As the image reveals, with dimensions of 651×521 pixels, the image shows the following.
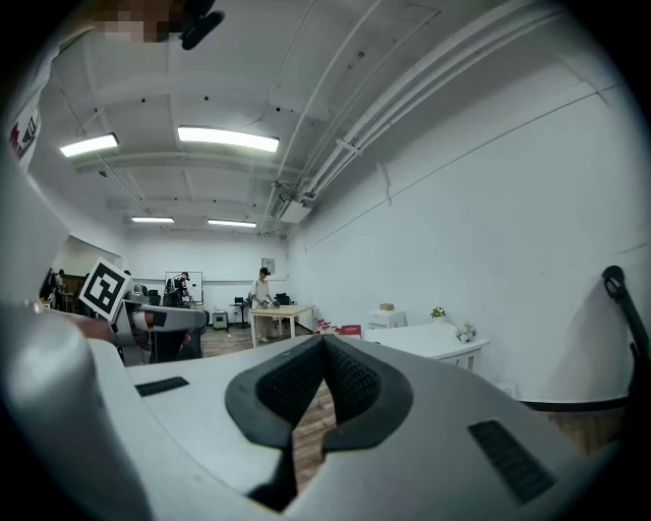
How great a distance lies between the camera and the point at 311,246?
3.668 m

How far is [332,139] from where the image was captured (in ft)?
7.373

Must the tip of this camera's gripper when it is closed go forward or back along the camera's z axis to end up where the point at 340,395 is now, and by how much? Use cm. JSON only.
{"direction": "back", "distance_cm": 2.9}

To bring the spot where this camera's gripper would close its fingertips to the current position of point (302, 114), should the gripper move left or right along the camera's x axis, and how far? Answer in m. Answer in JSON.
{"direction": "left", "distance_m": 0.245}

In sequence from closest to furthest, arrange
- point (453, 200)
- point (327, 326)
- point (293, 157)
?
point (453, 200), point (327, 326), point (293, 157)

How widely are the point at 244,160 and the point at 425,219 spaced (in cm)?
304.7

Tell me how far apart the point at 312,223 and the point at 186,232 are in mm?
4085

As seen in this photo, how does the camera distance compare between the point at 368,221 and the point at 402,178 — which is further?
the point at 368,221

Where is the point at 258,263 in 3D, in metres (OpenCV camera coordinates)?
(-2.207, 0.209, 4.917)

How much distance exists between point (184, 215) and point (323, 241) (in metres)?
4.189

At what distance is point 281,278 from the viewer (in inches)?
205.57

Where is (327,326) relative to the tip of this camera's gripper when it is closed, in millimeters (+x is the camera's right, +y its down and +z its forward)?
(47, 1116, 2349)

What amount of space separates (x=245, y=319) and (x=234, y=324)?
38.5cm

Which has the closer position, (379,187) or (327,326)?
(379,187)

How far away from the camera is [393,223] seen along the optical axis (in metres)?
1.720

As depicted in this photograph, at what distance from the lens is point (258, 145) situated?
1.536 metres

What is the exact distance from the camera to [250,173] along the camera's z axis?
2.594 m

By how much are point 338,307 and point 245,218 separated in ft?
11.923

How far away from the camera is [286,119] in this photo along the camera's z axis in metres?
1.921

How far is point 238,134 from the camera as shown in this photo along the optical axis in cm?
133.3

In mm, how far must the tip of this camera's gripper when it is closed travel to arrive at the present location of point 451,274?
1527

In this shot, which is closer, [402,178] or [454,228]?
[454,228]

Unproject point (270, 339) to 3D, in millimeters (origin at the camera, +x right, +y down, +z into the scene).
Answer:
(-1236, 1871, 3129)

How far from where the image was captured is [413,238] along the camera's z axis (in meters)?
1.485

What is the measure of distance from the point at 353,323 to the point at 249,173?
129.26 inches

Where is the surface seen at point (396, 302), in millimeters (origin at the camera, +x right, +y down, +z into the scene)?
(823, 529, 1635)

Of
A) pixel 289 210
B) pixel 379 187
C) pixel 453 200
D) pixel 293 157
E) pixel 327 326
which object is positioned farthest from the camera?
pixel 289 210
